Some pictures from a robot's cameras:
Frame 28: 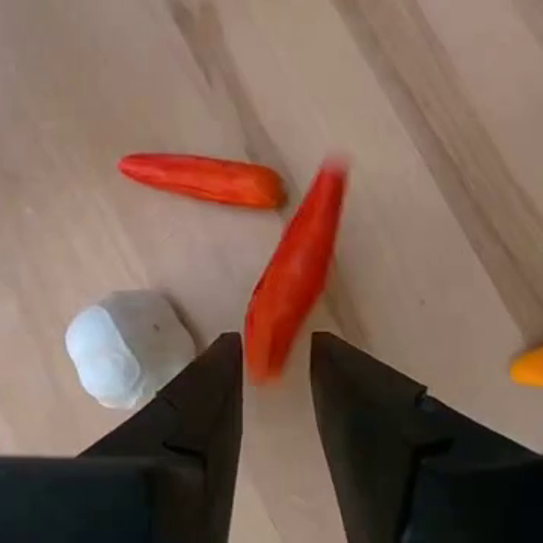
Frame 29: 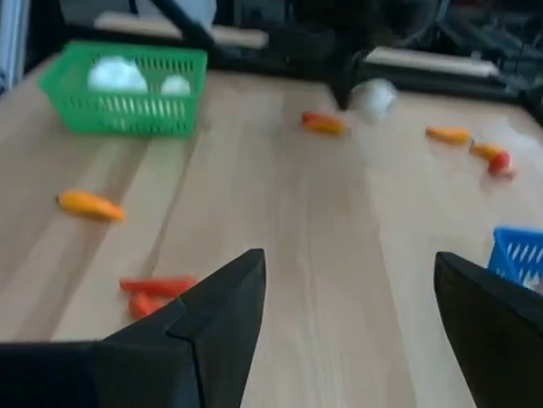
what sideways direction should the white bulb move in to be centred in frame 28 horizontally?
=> right
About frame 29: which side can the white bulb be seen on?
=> right
